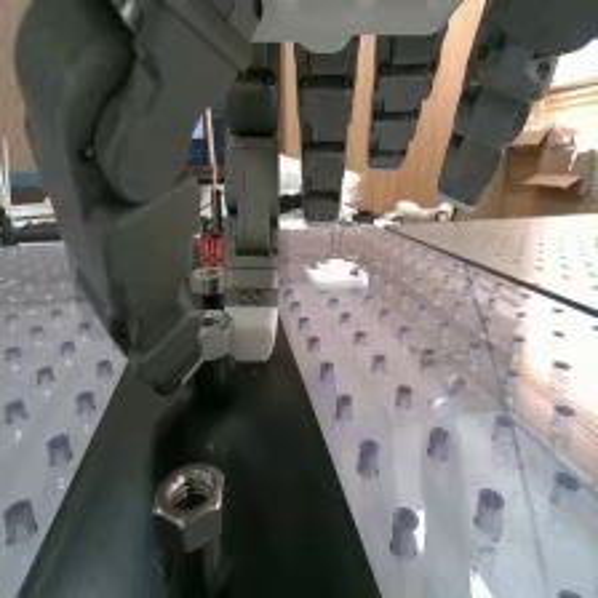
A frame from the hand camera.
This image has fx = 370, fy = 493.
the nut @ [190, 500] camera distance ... 0.07 metres
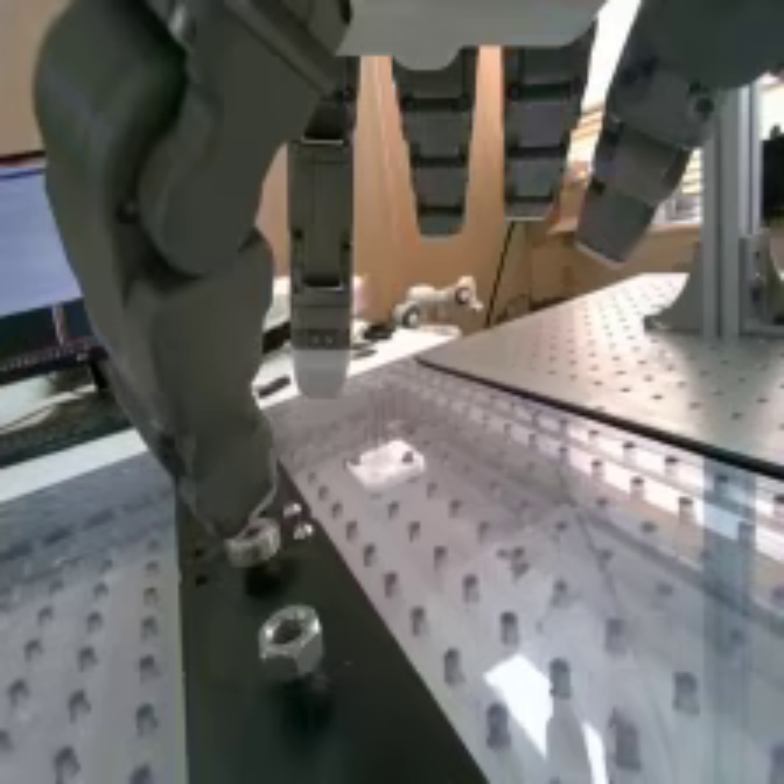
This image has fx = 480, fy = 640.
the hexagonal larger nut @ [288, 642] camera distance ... 0.15 metres
